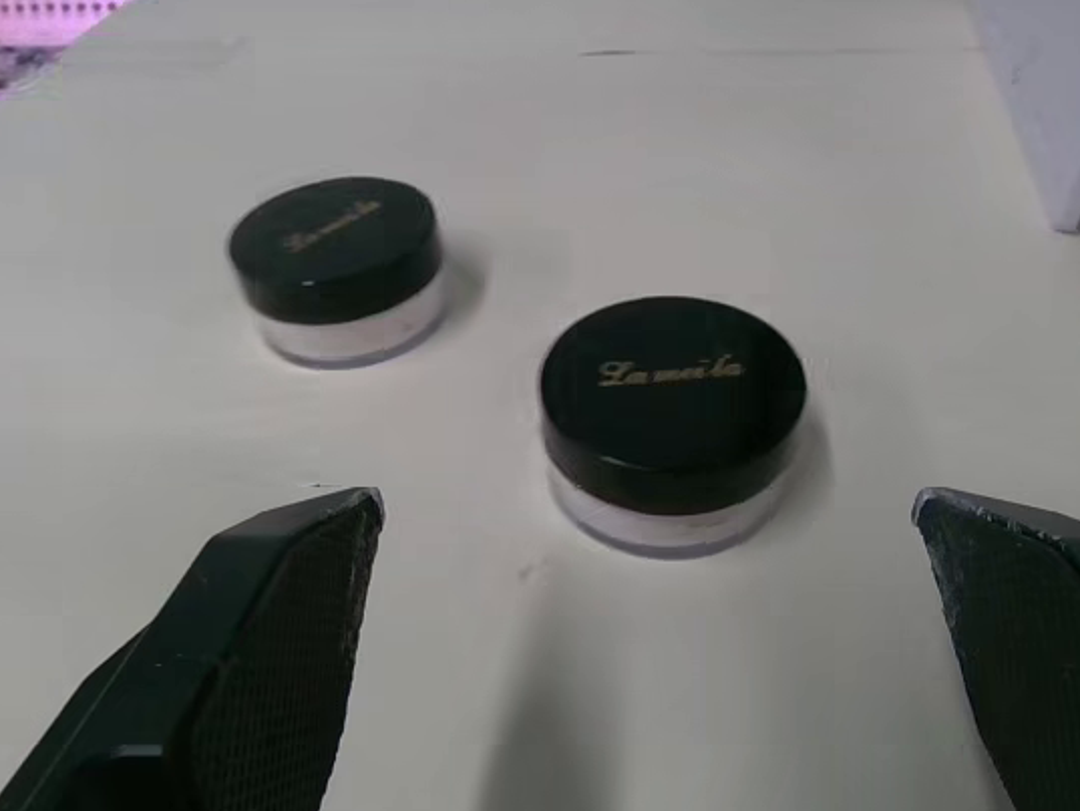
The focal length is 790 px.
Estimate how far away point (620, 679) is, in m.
0.147
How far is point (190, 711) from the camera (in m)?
0.057
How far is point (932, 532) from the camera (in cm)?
9.9
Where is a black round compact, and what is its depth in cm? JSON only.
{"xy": [672, 395], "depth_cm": 16.2}
